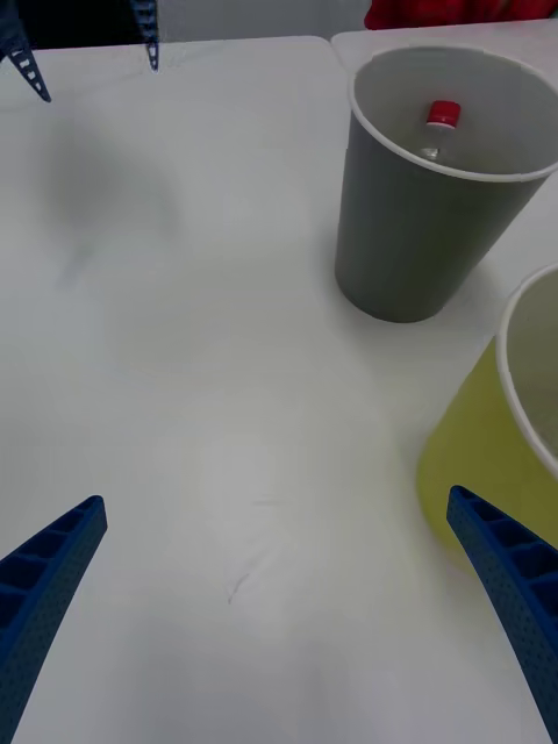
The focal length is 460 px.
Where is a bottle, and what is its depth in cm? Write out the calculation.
Position in the image: (435, 141)
Opposite edges: (423, 128), (452, 134)
Size in the image = √((452 - 423)² + (134 - 128)²) = 30 px
Real size ≈ 3.4 cm
Depth = focal length × real size / size in the image = 460 × 3.4 / 30 = 52.1 cm
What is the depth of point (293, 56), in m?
0.851
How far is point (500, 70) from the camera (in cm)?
45.2
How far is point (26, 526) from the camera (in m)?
0.390
